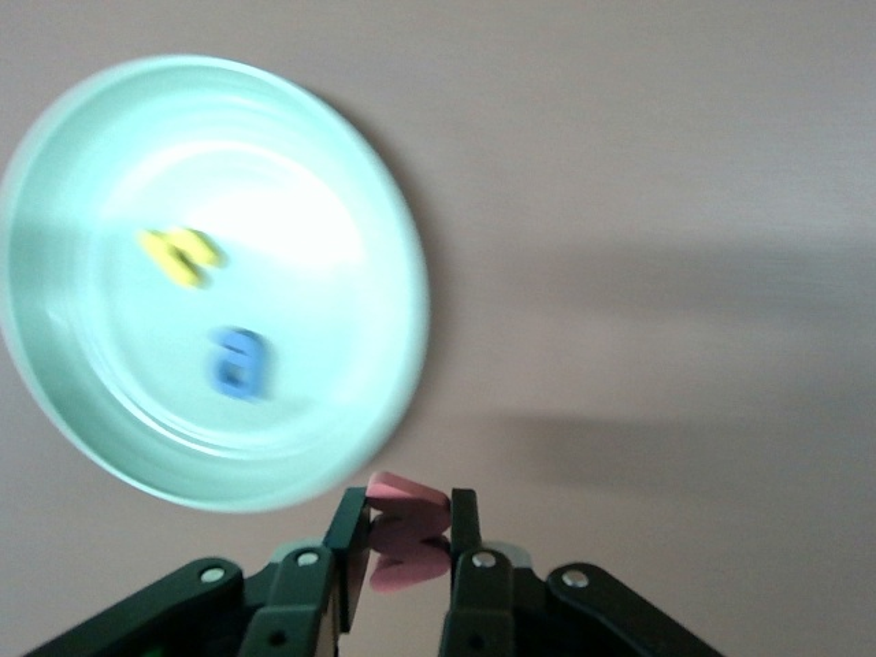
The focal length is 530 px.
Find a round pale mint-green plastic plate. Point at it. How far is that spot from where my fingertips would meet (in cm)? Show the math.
Where the fingertips would meet: at (408, 534), depth ≈ 16.4 cm
Round pale mint-green plastic plate: at (211, 147), depth ≈ 23.8 cm
Ahead = object depth - fingertip depth = 23.8 - 16.4 = 7.4 cm
Right of the fingertips ≈ -9.4 cm
Down from the fingertips ≈ -14.7 cm
Total distance = √(ahead² + right² + down²) = √(7.4² + (-9.4)² + (-14.7)²) = 19.0 cm
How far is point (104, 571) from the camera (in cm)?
29.6
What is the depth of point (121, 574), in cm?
29.4
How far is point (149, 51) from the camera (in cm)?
24.0
